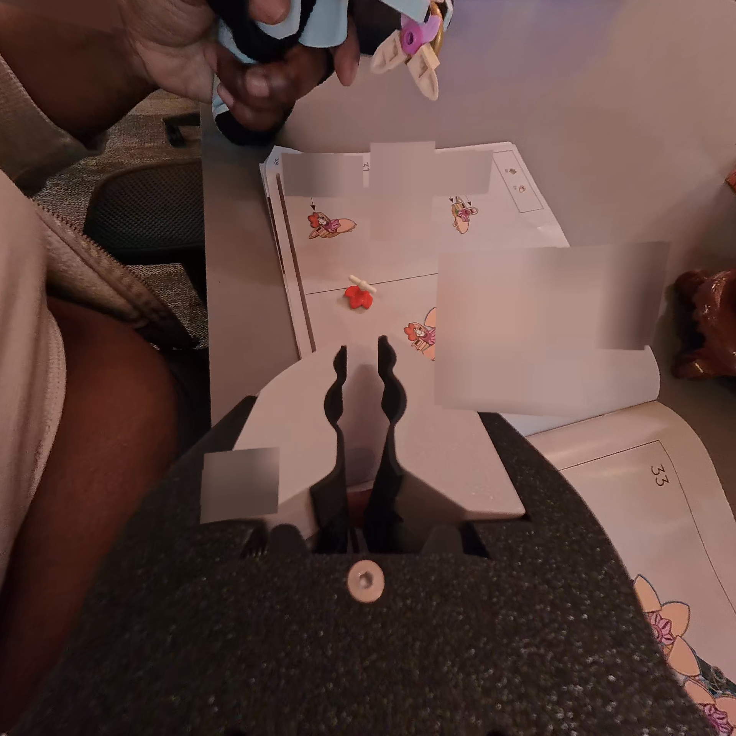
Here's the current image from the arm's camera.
the white pin at [363, 284] camera depth: 6.2 inches
camera-nearest of the spot at [493, 94] and the booklet at [398, 263]: the booklet at [398, 263]
depth reading for the spot at [452, 581]: 1.9 inches
